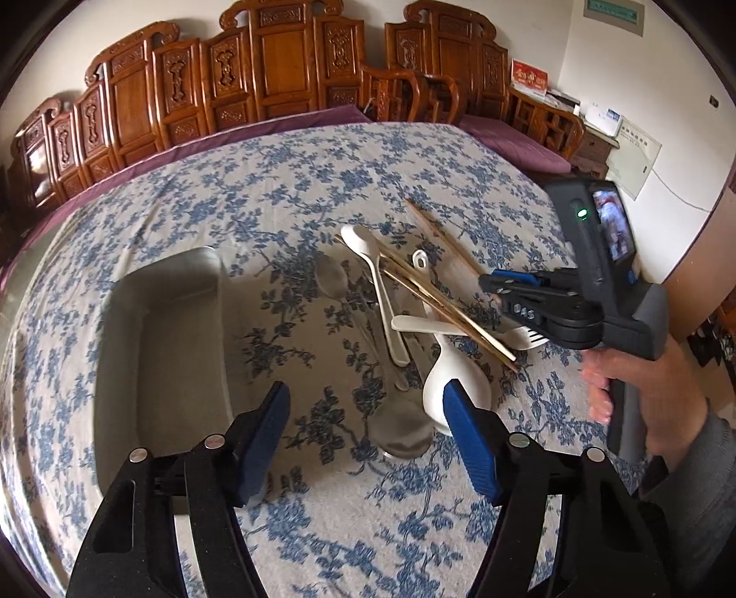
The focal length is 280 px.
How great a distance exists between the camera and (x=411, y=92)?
684 millimetres

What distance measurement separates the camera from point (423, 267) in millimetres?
267

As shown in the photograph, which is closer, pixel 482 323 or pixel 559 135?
pixel 482 323

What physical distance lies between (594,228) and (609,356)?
0.080 metres

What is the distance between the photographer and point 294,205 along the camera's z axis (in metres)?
0.340

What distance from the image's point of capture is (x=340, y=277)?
0.882 feet

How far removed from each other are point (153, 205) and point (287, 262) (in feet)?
1.047

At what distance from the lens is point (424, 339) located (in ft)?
0.766

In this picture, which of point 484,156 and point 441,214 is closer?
point 441,214

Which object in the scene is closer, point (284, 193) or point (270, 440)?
point (270, 440)

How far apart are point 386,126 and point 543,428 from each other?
0.651 meters

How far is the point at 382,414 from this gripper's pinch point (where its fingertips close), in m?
0.076

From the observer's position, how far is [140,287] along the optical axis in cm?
20.7

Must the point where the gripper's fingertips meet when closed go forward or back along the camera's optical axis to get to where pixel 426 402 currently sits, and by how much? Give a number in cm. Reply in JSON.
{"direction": "forward", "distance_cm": 5.9}

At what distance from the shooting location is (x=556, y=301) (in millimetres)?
160

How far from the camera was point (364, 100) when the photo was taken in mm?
956

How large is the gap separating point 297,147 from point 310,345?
423 mm

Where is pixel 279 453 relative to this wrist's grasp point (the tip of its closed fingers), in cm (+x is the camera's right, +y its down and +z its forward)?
(-6.1, 6.3, 4.3)

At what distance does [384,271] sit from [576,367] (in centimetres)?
21.5

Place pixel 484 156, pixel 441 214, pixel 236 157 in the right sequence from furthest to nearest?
pixel 484 156, pixel 236 157, pixel 441 214

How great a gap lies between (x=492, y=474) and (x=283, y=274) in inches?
9.85

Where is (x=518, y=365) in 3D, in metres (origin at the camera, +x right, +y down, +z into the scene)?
(0.132, 0.046, 0.220)

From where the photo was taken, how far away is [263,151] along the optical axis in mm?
454

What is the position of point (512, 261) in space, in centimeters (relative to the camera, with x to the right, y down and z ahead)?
(17.0, -6.1, 29.8)

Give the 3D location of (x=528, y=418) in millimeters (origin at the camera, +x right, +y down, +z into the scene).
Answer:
(131, 86, 192)

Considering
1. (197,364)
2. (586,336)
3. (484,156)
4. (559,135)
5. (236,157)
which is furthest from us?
(559,135)

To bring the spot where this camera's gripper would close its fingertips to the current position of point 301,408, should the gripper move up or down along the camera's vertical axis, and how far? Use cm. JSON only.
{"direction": "down", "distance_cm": 3.5}
